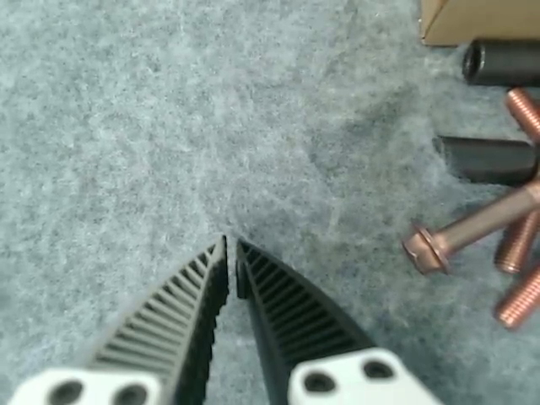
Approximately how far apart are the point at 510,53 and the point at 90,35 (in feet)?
0.61

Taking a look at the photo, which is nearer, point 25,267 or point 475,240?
point 475,240

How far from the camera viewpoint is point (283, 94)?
16.9cm

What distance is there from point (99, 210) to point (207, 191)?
47mm

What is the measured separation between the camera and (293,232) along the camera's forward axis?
15.2 centimetres

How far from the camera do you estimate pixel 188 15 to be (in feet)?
0.60

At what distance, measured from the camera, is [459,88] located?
0.16 m

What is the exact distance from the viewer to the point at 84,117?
0.570 feet

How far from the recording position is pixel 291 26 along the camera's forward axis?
0.589 feet

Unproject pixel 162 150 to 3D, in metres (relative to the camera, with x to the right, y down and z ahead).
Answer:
(-0.047, -0.023, 0.167)

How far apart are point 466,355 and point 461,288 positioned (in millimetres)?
24

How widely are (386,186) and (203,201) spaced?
0.07 metres

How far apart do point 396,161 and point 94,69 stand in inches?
5.68

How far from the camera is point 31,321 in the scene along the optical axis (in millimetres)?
152

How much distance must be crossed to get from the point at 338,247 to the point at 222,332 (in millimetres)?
55

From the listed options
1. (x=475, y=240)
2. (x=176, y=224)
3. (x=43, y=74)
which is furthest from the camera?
(x=43, y=74)

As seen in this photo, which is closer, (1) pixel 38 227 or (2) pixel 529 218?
(2) pixel 529 218

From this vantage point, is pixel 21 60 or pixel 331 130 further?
pixel 21 60

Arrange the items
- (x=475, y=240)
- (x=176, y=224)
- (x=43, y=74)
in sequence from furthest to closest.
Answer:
(x=43, y=74)
(x=176, y=224)
(x=475, y=240)

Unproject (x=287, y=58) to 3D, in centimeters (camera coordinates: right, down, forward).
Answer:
(0.8, -6.6, 17.4)

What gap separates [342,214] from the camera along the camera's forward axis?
15.2 centimetres

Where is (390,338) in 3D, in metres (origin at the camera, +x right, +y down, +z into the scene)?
(0.044, 0.049, 0.140)

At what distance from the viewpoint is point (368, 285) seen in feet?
0.47
